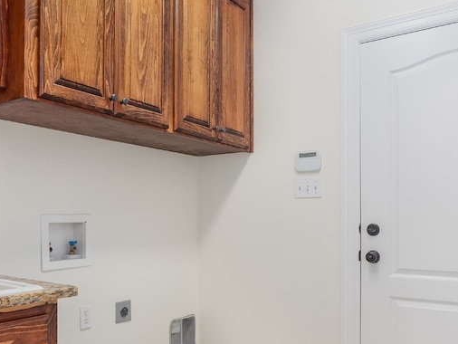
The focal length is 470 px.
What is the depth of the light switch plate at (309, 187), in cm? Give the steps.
Edge pixels: (294, 187), (321, 187)
Actual span ≈ 15.1 cm
Apparent span = 321 − 294 = 27 px
Distance = focal length × actual span ÷ apparent span = 470 × 15.1 ÷ 27 = 262.9 cm
